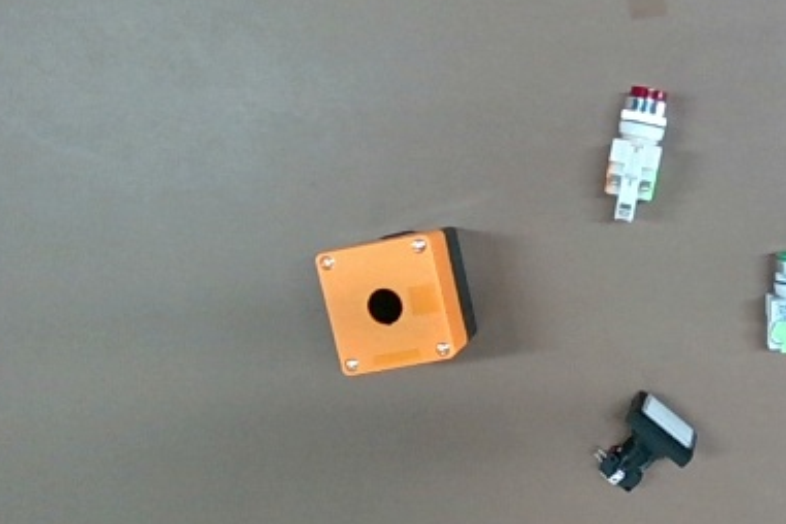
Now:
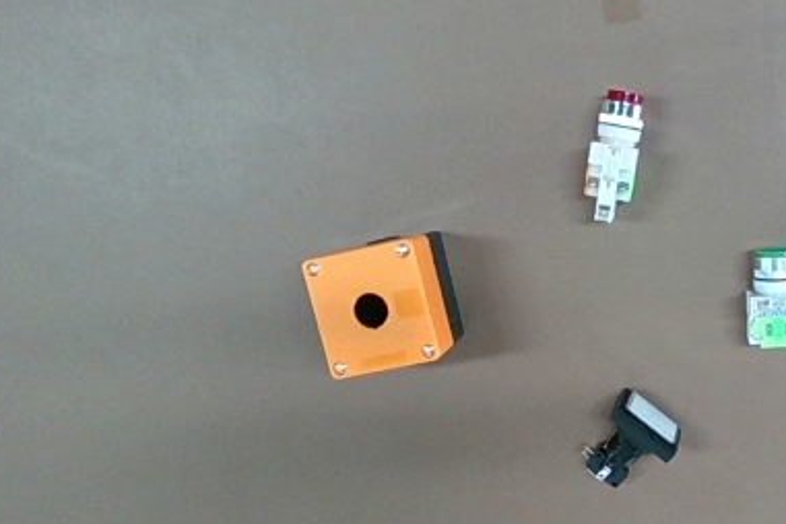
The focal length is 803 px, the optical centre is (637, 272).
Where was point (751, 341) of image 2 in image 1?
[772, 345]
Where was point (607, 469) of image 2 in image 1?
[621, 473]
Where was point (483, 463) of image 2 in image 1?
[494, 463]
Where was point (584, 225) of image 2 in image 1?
[604, 224]
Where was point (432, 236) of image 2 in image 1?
[448, 231]
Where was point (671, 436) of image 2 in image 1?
[687, 440]
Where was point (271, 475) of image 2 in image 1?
[277, 472]
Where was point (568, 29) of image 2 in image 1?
[591, 24]
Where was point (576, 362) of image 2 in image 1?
[592, 362]
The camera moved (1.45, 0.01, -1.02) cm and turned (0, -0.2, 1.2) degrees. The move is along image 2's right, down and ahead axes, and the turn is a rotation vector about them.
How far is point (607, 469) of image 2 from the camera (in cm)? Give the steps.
Match in image 1: (621, 473)
Lens distortion: small
Without the rotation = (621, 473) rotated by (0, 0.2, -1.2) degrees = (628, 473)
Disparity in x = 628 − 607 = 21 px
Pixels from centre = 628 − 637 = -9 px
Depth = (focal length × move right − pixels from centre × move ahead) / disparity = (803 × 1.45 − (-9) × (-1.02)) / 21 = (1164.35 − 9.18) / 21 = 1155.17 / 21 = 55.0 cm
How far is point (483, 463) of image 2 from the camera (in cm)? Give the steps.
Match in image 1: (494, 463)
Lens distortion: small
Without the rotation = (494, 463) rotated by (0, 0.2, -1.2) degrees = (501, 466)
Disparity in x = 501 − 483 = 18 px
Pixels from centre = 501 − 637 = -136 px
Depth = (focal length × move right − pixels from centre × move ahead) / disparity = (803 × 1.45 − (-136) × (-1.02)) / 18 = (1164.35 − 138.72) / 18 = 1025.63 / 18 = 57.0 cm
